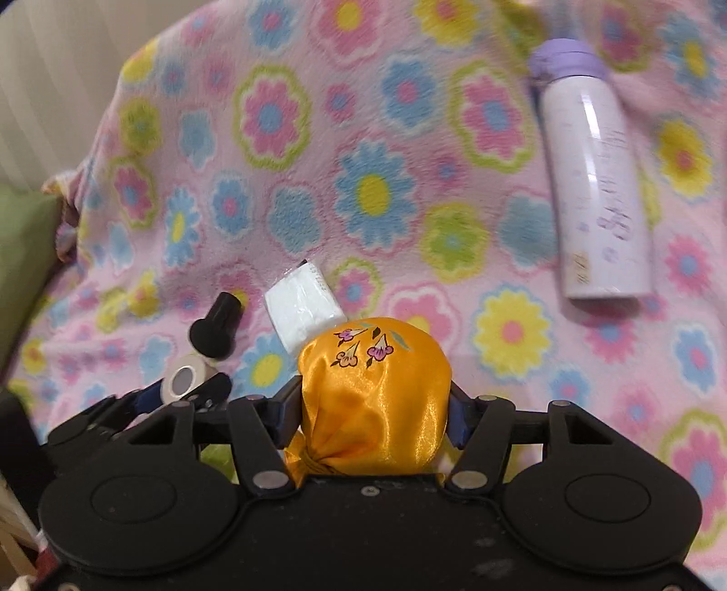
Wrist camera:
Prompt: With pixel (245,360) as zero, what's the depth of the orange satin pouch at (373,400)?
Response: -0.149 m

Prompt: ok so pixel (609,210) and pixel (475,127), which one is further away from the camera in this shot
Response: pixel (475,127)

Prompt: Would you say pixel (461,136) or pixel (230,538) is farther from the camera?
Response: pixel (461,136)

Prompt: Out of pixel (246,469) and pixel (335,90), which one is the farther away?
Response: pixel (335,90)

